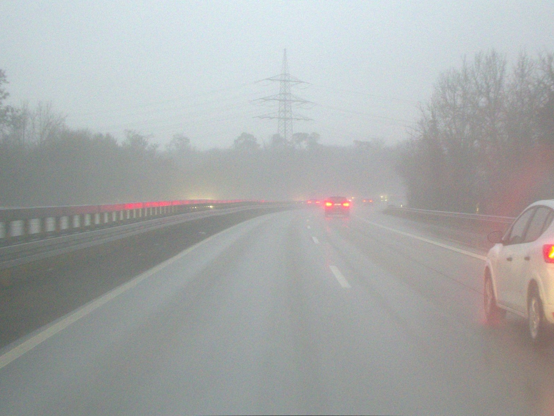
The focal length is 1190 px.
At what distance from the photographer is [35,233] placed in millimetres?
19137

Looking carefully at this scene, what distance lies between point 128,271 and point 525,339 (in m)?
12.8

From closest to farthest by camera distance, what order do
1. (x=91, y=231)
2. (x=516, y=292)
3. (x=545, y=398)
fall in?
(x=545, y=398) → (x=516, y=292) → (x=91, y=231)

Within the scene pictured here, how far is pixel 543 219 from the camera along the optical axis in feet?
33.3

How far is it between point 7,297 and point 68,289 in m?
1.76

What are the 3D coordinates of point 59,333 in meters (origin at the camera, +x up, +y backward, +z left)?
(-1.33, -12.70, 2.32)

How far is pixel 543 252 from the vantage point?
12.1 meters

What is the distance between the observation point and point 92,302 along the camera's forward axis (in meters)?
15.9

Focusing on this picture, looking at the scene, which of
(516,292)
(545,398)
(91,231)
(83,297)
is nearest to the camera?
(545,398)

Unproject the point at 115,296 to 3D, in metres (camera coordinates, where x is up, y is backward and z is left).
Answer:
(-1.27, -17.22, 2.34)

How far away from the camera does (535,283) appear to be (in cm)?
1198

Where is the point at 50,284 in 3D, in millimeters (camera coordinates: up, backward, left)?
(-1165, -18273, 3476)

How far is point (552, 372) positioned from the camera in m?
10.2

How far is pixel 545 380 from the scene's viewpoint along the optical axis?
9.93 metres

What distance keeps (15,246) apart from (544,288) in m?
10.0

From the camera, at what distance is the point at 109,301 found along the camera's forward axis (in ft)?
53.5

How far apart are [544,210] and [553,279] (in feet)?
3.41

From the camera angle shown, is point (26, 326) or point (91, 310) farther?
point (91, 310)

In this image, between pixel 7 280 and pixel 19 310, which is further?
pixel 7 280

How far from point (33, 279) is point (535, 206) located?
11.0m

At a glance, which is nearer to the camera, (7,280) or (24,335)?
(24,335)

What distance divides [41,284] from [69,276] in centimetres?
192

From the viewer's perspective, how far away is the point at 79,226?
76.9ft
